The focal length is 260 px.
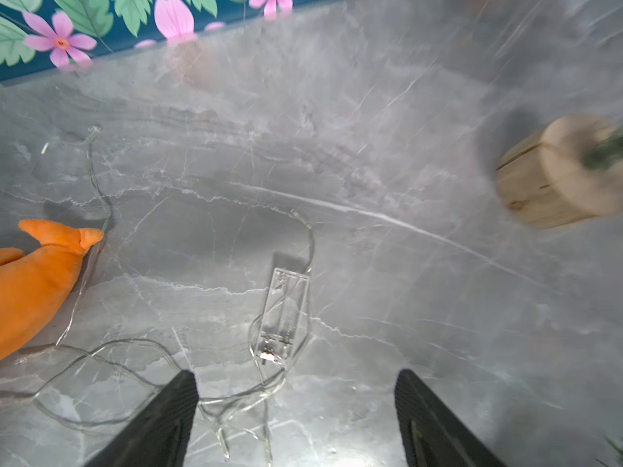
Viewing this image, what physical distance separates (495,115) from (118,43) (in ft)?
1.427

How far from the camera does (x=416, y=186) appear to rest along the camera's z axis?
27.8 cm

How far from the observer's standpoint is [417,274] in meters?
0.257

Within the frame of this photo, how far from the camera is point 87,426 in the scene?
0.205 m

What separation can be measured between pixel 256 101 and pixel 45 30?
0.756 ft

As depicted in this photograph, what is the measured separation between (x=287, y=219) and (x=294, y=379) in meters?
0.136

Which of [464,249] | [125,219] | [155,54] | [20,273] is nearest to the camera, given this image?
[20,273]

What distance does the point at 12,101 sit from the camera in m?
0.263

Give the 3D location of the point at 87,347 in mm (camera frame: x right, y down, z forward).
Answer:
(-195, 93, 218)

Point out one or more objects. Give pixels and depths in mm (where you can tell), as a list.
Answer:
- orange plush (0, 299): 184 mm
- clear string light (137, 340)

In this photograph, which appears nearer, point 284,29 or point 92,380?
point 92,380

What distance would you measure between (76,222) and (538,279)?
1.480ft

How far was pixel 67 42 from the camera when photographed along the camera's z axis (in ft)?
0.911

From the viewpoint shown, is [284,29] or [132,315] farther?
[284,29]

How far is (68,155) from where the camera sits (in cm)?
25.4

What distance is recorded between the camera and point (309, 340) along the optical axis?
23.5 centimetres

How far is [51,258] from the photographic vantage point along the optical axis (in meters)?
0.208

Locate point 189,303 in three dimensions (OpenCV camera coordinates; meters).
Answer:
(-0.111, 0.060, 0.233)
